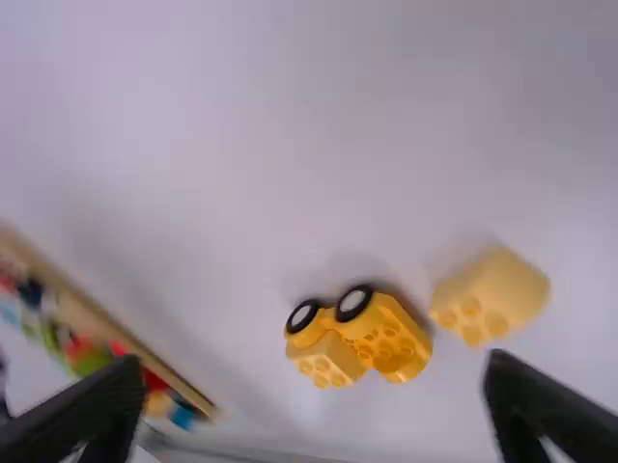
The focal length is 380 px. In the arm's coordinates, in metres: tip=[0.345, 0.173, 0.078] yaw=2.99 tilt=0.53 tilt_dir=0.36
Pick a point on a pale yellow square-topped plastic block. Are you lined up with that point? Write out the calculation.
Pale yellow square-topped plastic block: pixel (488, 301)
Going straight down, the gripper lands at: (426, 167)
Offset right in the picture ≈ 0.045 m
Offset up in the picture ≈ -0.054 m
Picture right, in the arm's axes = (cos(yaw), sin(yaw)) = (cos(2.99), sin(2.99)) = (-0.989, 0.151)
Picture up, in the arm's axes = (-sin(yaw), cos(yaw)) = (-0.151, -0.989)
Move = offset right × picture right + offset up × picture up = 0.045 × (-0.989, 0.151) + (-0.054) × (-0.151, -0.989) = (-0.036, 0.060) m
Target = tip + move = (0.345, 0.173) + (-0.036, 0.060) = (0.309, 0.233) m
Length of the move = √((-0.036)² + 0.060²) = 0.070 m
Lined up (within 0.02 m)? 0.070 ≥ 0.02, so no
